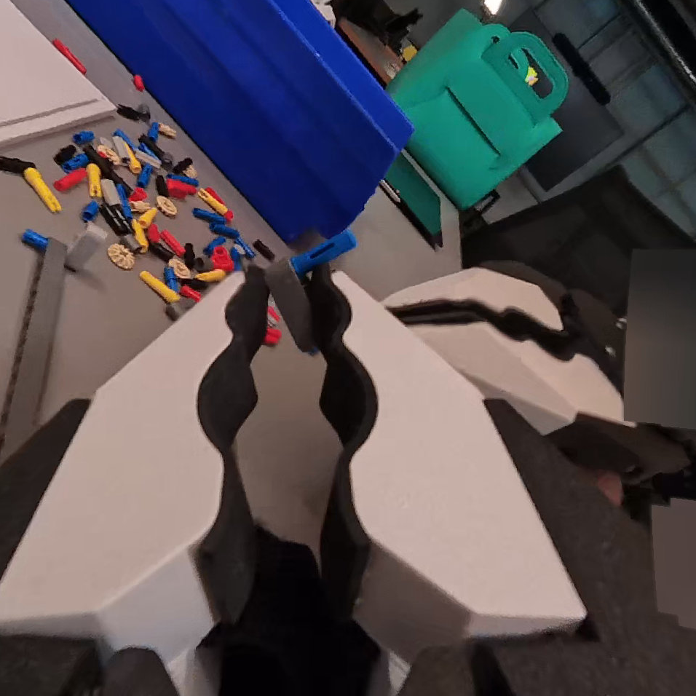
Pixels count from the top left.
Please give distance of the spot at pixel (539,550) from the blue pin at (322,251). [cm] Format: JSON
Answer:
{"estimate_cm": 9.5}
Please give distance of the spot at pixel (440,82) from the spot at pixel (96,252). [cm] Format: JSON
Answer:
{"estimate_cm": 113.7}
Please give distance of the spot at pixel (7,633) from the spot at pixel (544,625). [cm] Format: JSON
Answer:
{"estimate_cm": 5.8}
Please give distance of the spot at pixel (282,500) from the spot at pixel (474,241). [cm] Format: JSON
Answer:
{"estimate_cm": 131.4}
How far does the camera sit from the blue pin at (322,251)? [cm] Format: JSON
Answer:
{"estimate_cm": 14.9}
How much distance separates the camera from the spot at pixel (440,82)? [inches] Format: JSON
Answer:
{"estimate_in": 48.2}
